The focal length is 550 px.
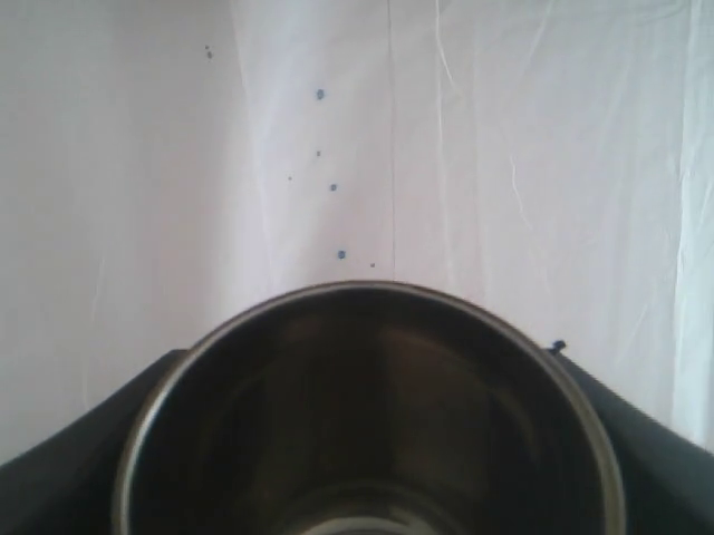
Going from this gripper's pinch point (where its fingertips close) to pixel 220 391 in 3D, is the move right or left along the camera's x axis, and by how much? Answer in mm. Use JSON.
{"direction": "left", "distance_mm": 27}

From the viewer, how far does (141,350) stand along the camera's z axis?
561 mm

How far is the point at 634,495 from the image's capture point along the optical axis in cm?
7.6

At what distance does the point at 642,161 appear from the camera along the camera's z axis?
681 mm

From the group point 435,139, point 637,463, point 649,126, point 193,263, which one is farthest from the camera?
point 649,126

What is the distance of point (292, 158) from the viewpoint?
1.868 ft

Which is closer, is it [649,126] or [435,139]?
[435,139]

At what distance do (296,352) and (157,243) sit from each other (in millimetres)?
471

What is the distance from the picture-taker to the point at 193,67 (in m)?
0.525

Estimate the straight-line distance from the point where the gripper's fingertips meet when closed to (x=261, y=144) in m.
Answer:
0.467

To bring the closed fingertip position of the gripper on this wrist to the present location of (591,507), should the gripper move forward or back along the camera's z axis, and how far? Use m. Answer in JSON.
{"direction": "back", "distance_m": 0.031}

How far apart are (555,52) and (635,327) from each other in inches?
14.50

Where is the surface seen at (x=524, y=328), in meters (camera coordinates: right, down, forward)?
(0.210, 0.106, 0.683)

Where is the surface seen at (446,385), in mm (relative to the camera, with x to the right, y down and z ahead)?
(19, 29, 114)

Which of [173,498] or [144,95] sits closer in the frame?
[173,498]

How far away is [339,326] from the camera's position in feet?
0.367

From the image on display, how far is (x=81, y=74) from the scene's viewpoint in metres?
0.503

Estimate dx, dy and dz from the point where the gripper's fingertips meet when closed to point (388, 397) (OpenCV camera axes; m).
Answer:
(0.006, 0.002, 0.001)

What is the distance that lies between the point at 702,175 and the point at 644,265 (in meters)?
0.136

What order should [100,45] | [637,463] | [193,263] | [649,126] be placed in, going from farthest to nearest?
1. [649,126]
2. [193,263]
3. [100,45]
4. [637,463]

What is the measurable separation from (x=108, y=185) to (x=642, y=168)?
60.9cm

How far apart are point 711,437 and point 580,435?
0.883 metres

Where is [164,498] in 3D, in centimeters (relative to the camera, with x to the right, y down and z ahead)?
(-3.3, 4.5, 9.7)

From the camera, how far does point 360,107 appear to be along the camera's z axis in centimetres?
57.9

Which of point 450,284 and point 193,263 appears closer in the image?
point 193,263

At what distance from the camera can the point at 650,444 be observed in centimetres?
7.9

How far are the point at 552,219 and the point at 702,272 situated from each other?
24.6 cm
